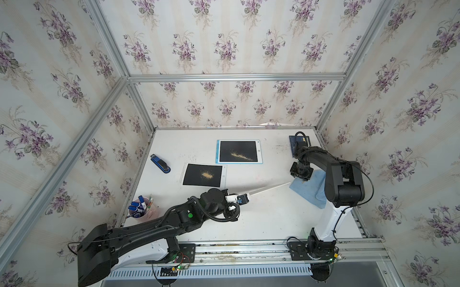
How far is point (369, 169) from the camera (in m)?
0.855
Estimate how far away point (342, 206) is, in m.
0.537
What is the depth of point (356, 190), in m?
0.524
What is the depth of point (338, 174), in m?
0.534
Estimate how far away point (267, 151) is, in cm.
110.7
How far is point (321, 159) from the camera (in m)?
0.632
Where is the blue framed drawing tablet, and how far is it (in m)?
(240, 151), 1.106 m
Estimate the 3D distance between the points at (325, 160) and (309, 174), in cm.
29.2
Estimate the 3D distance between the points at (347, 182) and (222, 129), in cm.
87.7
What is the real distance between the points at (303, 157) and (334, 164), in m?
0.208
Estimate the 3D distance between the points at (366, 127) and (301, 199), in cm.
48.5
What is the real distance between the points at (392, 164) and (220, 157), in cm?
82.1
